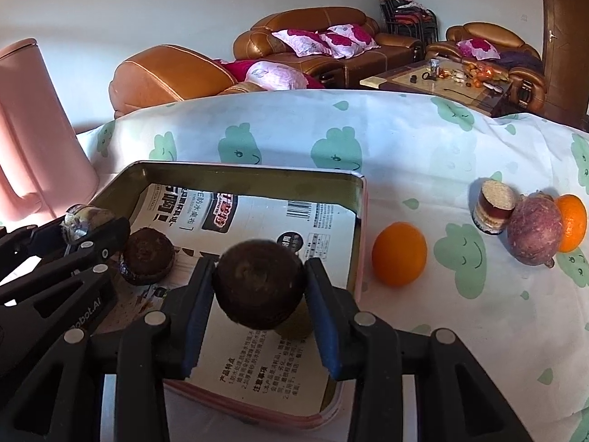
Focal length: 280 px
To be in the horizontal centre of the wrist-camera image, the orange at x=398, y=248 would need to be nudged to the left.
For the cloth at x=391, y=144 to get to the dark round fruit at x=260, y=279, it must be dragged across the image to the left.
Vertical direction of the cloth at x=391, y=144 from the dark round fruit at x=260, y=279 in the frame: up
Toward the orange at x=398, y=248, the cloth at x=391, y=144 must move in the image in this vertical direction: down.
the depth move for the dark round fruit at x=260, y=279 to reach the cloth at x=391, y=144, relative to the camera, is farther
